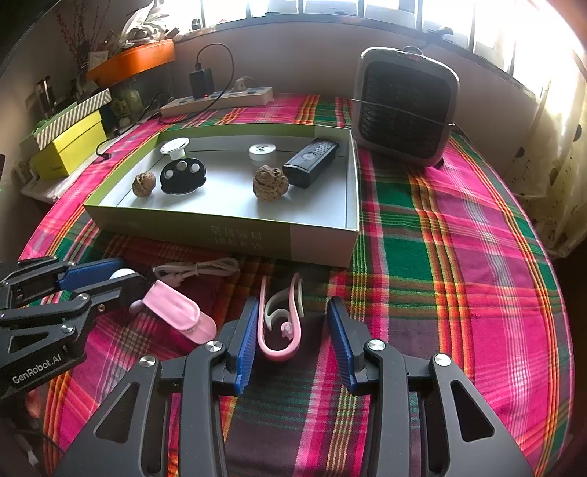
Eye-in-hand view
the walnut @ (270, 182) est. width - 1.1 inches.
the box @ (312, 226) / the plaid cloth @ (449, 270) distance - 4.5 inches.
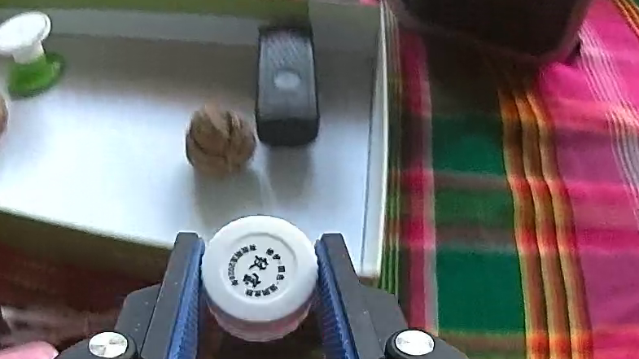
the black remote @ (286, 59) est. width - 1.0 inches.
